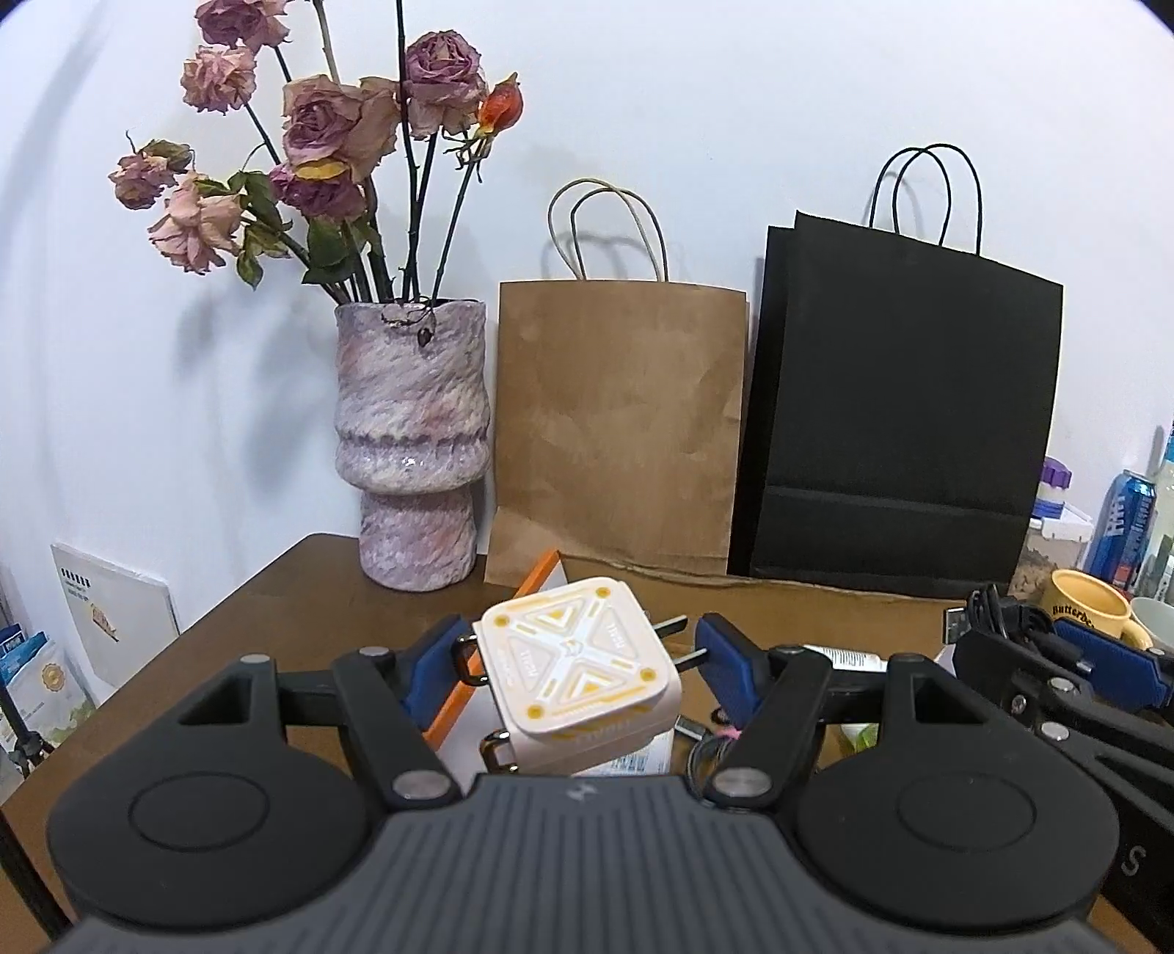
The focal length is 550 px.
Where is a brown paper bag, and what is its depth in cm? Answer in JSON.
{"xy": [617, 379], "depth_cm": 42.7}
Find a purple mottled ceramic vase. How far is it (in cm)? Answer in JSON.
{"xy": [413, 402], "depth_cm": 38.9}
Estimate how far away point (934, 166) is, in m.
0.378
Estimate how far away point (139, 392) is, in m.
0.563
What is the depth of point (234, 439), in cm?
56.2
